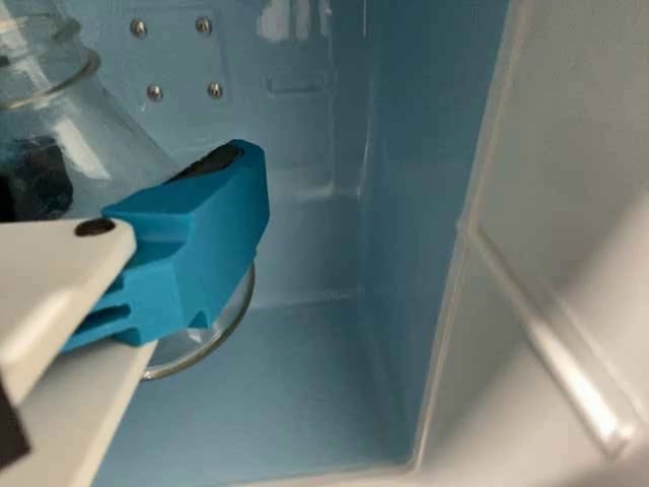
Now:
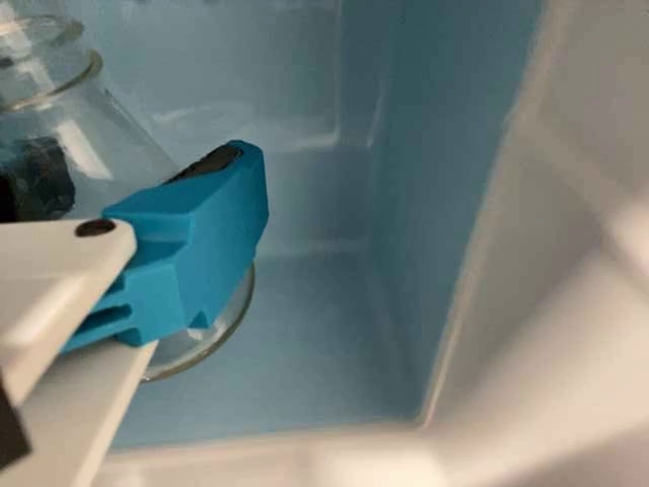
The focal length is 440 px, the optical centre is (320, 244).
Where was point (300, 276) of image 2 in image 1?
[299, 326]
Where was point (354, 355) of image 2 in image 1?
[349, 403]
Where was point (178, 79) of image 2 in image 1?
[186, 157]
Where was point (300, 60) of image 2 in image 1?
[293, 137]
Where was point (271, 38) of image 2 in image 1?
[267, 121]
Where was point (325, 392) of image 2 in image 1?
[322, 440]
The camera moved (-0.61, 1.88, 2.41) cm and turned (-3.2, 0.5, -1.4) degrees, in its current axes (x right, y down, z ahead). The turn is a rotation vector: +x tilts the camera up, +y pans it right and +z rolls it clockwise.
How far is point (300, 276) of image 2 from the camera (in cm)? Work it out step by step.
In image 1: (299, 326)
Lens distortion: small
Without the rotation = (299, 326) rotated by (3.2, -0.5, 1.4) degrees = (294, 300)
Disparity in y = 300 − 276 = 24 px
Pixels from centre = 300 − 244 = 56 px
Depth = (focal length × move down − pixels from centre × move ahead) ÷ disparity = (440 × 1.88 − 56 × 2.41) ÷ 24 = (827.2 − 134.96) ÷ 24 = 692.24 ÷ 24 = 28.8 cm
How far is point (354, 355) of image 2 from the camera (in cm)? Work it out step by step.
In image 1: (349, 403)
Lens distortion: small
Without the rotation = (349, 403) rotated by (3.2, -0.5, 1.4) degrees = (341, 376)
Disparity in y = 376 − 355 = 21 px
Pixels from centre = 376 − 244 = 132 px
Depth = (focal length × move down − pixels from centre × move ahead) ÷ disparity = (440 × 1.88 − 132 × 2.41) ÷ 21 = (827.2 − 318.12) ÷ 21 = 509.08 ÷ 21 = 24.2 cm
